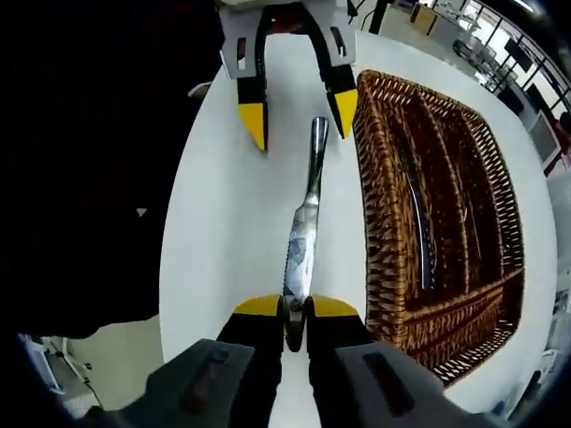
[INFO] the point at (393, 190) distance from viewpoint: 129 millimetres
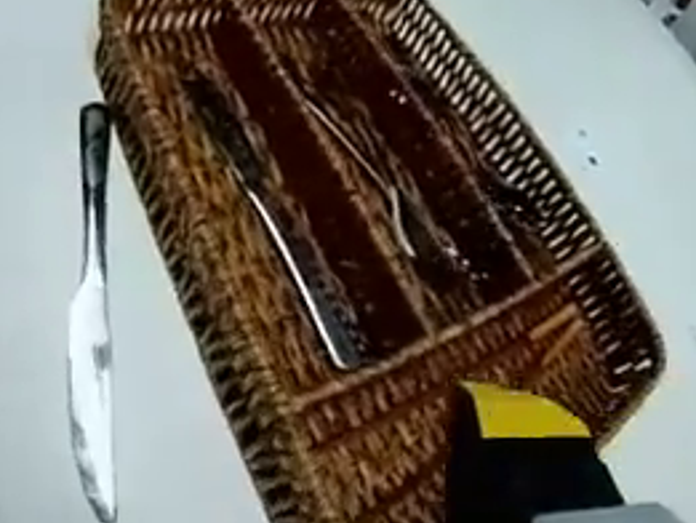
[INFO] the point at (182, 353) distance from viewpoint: 254 millimetres
